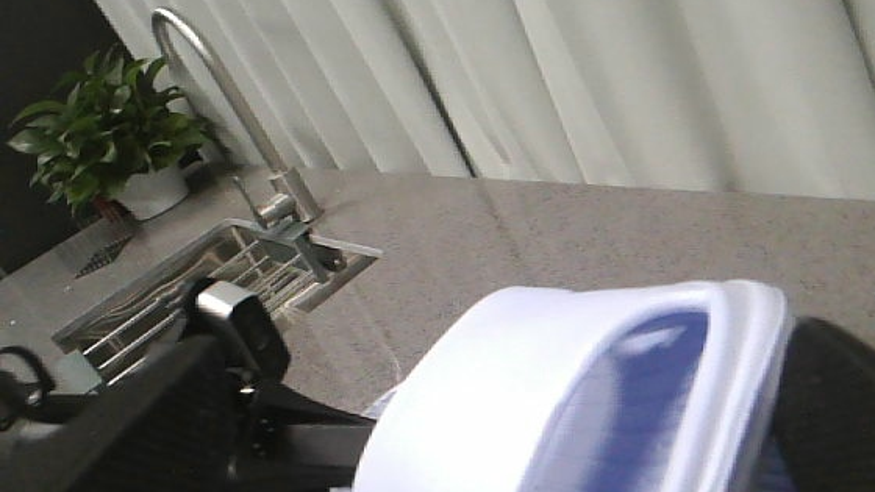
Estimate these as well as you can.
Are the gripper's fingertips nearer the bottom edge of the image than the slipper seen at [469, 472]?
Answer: No.
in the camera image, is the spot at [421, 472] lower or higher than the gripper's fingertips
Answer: Lower.
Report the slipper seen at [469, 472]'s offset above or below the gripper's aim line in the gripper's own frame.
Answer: Down: 27 millimetres.
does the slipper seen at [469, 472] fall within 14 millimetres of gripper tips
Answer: No.
